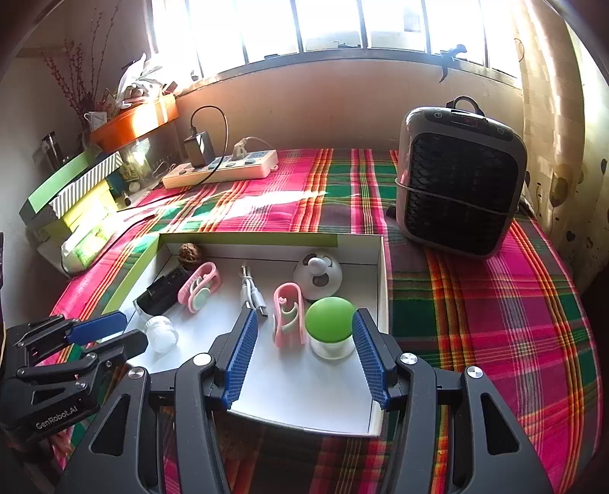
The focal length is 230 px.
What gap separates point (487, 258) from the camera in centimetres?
17.2

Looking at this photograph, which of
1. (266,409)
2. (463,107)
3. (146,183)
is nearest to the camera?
(266,409)

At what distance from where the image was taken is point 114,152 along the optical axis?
398 mm

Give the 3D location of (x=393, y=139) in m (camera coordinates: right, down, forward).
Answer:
(0.200, -0.256, 0.444)

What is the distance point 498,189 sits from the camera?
0.426ft

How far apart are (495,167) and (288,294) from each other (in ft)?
0.63

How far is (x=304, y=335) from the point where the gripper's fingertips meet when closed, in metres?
0.04

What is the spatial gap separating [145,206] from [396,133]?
0.55m

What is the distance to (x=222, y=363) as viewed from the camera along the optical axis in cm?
7.4

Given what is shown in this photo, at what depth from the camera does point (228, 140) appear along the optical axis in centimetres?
54.4

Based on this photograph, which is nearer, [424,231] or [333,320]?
[333,320]

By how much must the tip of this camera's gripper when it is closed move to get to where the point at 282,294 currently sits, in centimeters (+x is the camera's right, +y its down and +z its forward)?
(-1.7, -0.6, 4.9)

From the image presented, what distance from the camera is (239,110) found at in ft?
1.60

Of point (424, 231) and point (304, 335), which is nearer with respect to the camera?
point (304, 335)

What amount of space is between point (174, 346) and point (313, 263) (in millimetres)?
138

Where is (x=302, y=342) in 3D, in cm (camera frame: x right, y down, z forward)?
(0.0, 6.1, 15.4)

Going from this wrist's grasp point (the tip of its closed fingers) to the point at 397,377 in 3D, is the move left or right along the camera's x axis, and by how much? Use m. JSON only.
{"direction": "right", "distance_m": 0.033}

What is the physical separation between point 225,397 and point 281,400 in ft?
0.28

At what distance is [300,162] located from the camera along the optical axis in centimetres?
40.8

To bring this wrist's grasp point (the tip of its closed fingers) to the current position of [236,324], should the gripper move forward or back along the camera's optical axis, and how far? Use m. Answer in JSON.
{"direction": "back", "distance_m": 0.029}

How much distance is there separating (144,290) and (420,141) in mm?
301

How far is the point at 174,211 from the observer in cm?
35.1

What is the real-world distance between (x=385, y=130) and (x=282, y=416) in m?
0.53

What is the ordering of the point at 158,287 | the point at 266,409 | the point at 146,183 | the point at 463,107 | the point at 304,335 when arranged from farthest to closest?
the point at 146,183
the point at 463,107
the point at 158,287
the point at 304,335
the point at 266,409

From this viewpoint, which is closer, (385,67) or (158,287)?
(158,287)

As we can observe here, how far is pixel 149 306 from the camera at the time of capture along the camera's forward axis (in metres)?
0.18

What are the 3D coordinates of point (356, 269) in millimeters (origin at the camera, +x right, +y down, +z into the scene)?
(47, 13, 203)
